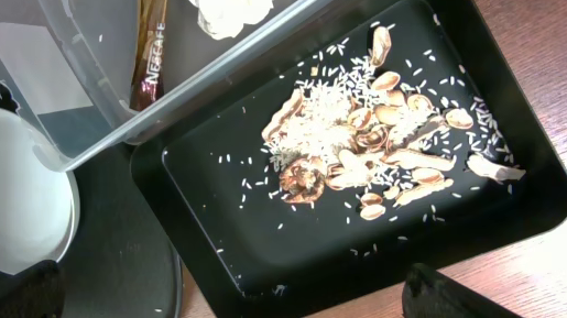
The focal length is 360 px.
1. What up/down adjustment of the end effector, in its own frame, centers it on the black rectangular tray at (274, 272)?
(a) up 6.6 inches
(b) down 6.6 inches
b
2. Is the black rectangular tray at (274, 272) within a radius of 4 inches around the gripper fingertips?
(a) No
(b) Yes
a
